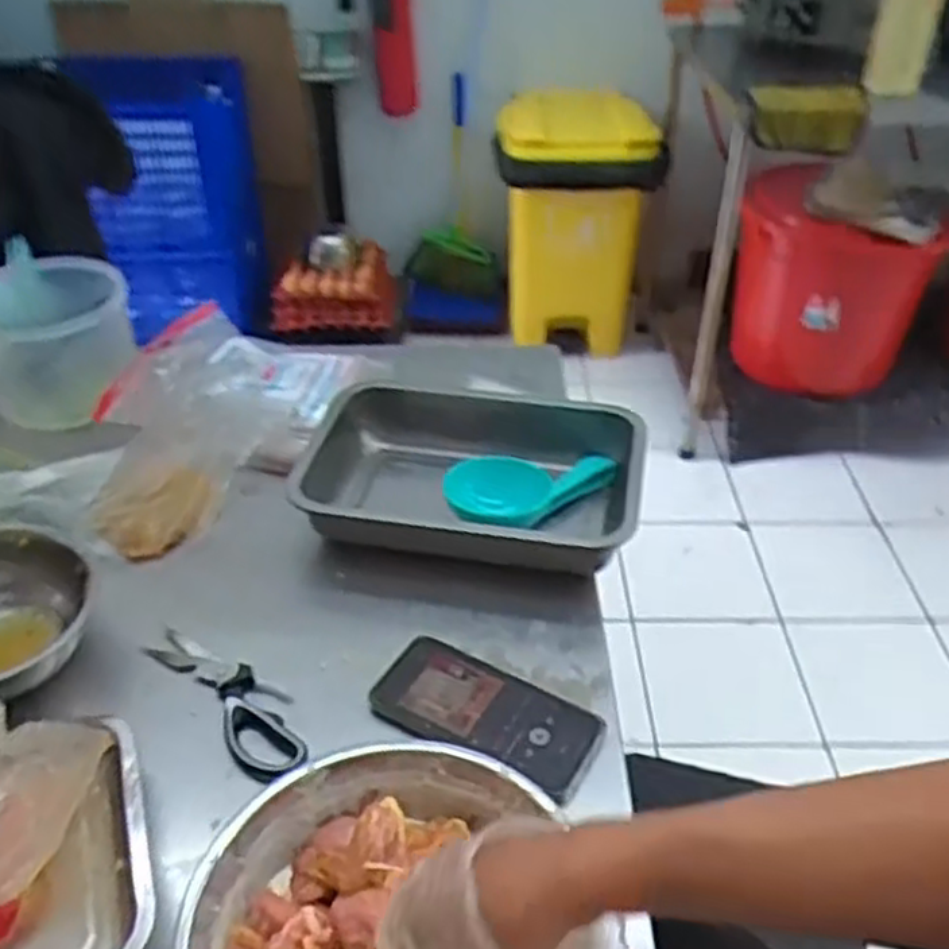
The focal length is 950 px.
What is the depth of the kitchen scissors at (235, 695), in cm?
73.8
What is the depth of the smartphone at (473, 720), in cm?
72.1
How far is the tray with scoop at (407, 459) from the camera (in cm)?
90.6
